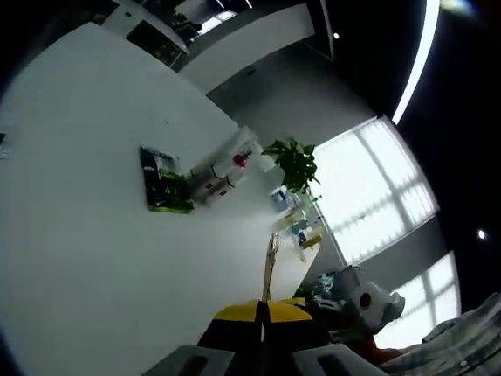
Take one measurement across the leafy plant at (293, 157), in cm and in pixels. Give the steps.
Actual size ≈ 32.3 cm
Edge pixels: (282, 141), (309, 182)
Apparent size = √((309 − 282)² + (182 − 141)²) = 49 px
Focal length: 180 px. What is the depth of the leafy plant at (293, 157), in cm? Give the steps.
Distance = focal length × actual size / apparent size = 180 × 32.3 / 49 = 118.7 cm
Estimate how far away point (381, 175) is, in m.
2.15
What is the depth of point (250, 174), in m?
0.89
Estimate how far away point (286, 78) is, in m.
2.54
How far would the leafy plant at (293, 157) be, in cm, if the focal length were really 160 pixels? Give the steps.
Distance = focal length × actual size / apparent size = 160 × 32.3 / 49 = 105.5 cm
